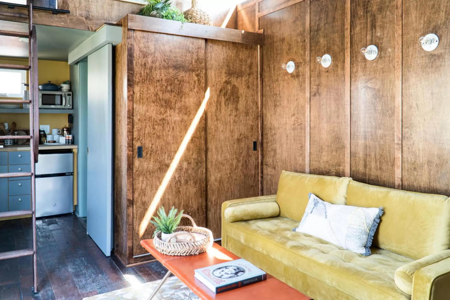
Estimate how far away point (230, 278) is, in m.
1.98
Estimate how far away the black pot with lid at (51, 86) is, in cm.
555.5
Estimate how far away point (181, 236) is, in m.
2.37
